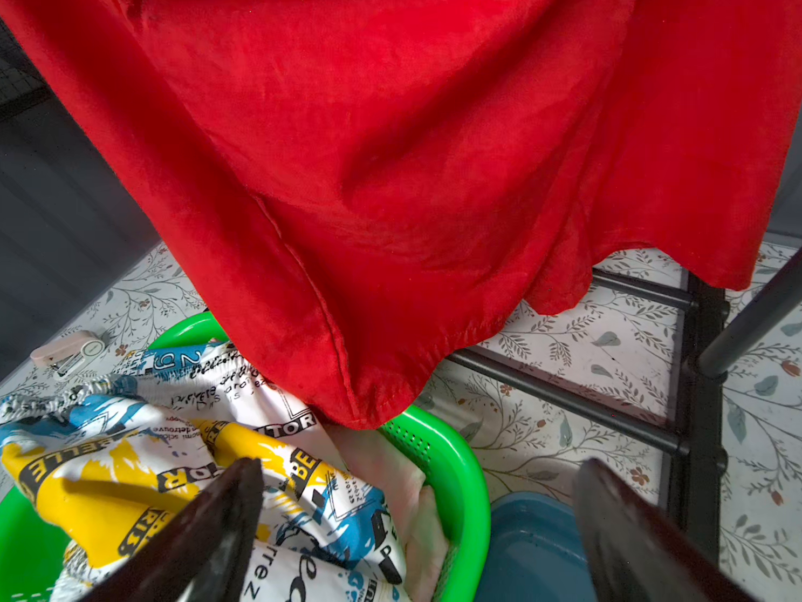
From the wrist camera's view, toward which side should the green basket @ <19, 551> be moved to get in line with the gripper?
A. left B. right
B.

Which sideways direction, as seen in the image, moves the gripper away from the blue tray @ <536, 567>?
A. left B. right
A.

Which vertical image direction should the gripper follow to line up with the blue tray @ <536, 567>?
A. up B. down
B.

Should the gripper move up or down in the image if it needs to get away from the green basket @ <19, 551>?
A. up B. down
A.

